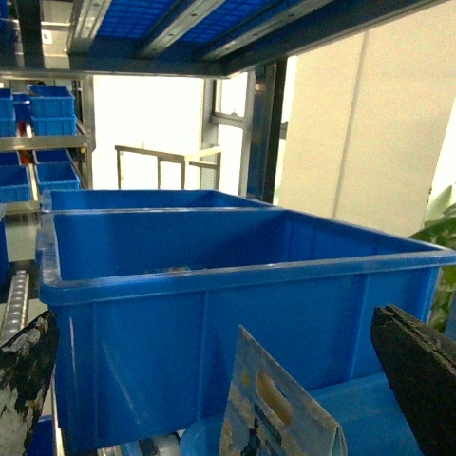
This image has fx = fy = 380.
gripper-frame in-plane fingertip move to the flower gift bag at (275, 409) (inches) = right 2.1 / down 6.3
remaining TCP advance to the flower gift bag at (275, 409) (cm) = 8.5
